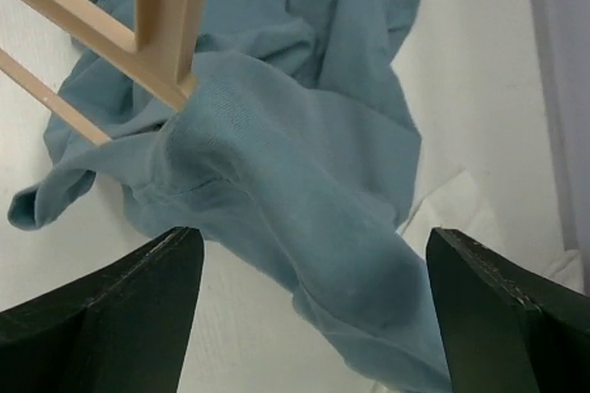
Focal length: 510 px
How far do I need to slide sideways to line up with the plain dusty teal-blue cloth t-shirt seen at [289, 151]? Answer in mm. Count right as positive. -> -7
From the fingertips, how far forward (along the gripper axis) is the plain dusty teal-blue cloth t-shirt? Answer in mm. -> 15
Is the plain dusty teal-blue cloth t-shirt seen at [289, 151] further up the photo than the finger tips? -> yes
